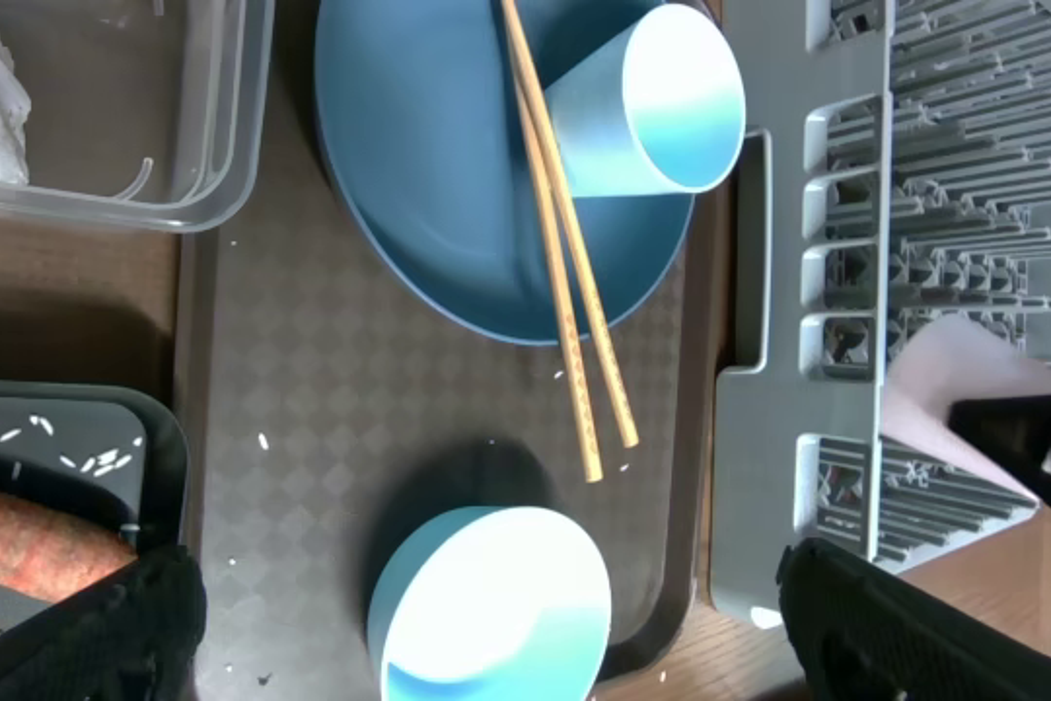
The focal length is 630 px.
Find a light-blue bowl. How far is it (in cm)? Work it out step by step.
Location: (493, 594)
Endpoints: (372, 603), (610, 603)
Span in the image = 610 − 372 = 238 px
True span ≈ 11.5 cm
Distance from the camera = focal length × true span / span in the image = 630 × 11.5 / 238 = 30.4 cm
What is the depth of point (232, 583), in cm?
25.7
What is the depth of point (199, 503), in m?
0.248
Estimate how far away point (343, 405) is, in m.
0.280
